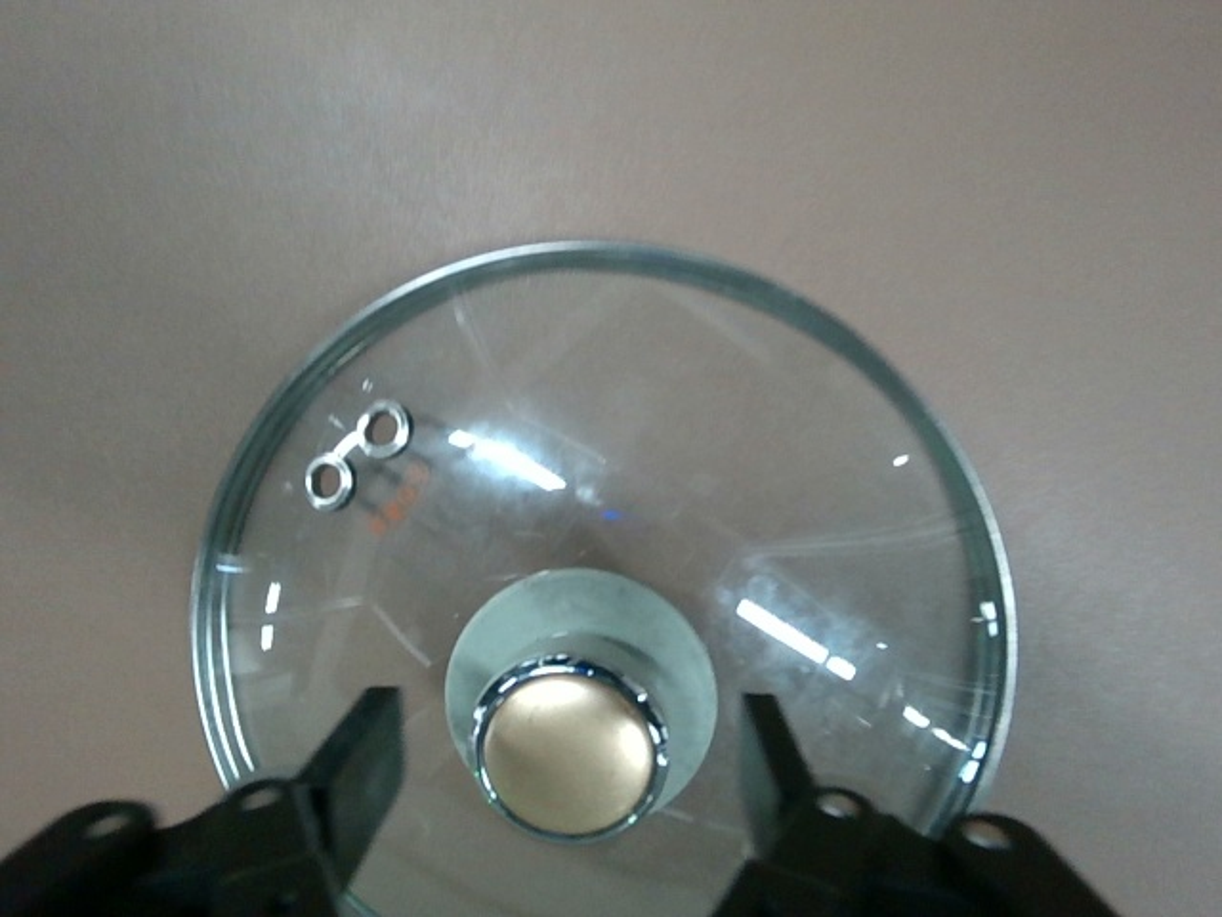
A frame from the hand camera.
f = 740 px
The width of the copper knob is 4.2 cm.
